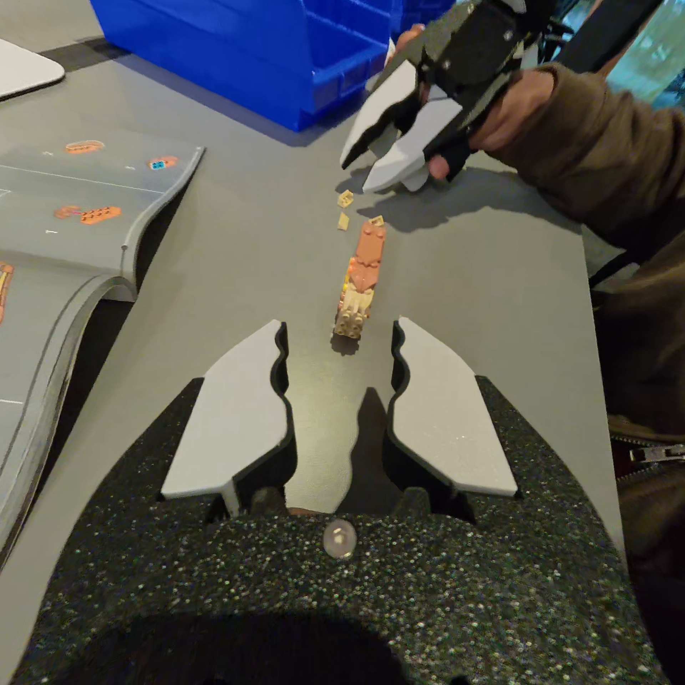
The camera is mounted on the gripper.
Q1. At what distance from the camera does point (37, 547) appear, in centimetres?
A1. Its depth is about 11.6 centimetres.

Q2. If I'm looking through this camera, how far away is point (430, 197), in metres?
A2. 0.309 metres.

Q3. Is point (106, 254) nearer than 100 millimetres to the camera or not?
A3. Nope.

